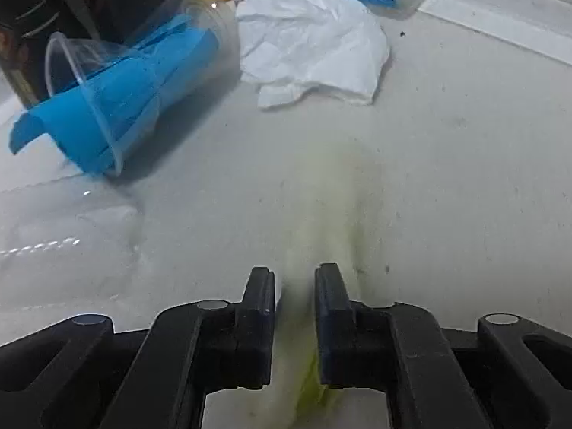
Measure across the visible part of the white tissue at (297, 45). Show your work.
Actual span ≈ 6.4 cm
Edges: (240, 48), (387, 42)
Span in pixels = √((387 − 240)² + (48 − 42)²) = 147 px
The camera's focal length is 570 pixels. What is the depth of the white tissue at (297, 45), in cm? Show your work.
Depth = focal length × actual span / span in pixels = 570 × 6.4 / 147 = 24.8 cm
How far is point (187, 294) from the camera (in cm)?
19.6
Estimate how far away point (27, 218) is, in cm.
24.2
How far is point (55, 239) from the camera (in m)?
0.228
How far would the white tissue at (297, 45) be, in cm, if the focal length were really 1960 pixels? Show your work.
Depth = focal length × actual span / span in pixels = 1960 × 6.4 / 147 = 85.3 cm
